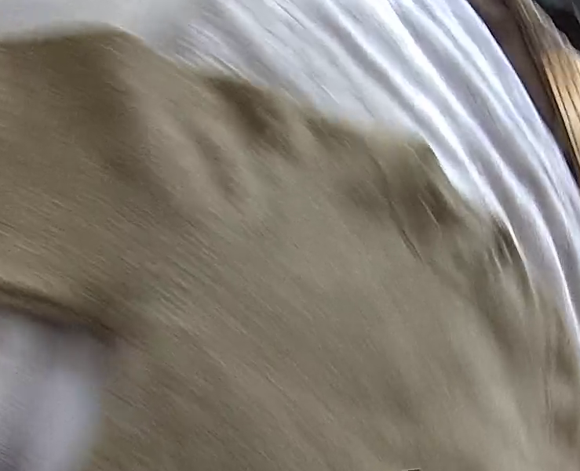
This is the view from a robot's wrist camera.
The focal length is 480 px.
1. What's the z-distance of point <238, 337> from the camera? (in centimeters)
21.3 cm
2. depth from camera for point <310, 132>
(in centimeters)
30.6 cm
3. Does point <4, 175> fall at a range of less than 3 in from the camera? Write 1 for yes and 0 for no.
0
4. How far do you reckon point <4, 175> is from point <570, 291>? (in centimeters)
50.6 cm
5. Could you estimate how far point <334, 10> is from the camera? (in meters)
0.397 m
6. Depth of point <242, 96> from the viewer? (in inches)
11.2 in
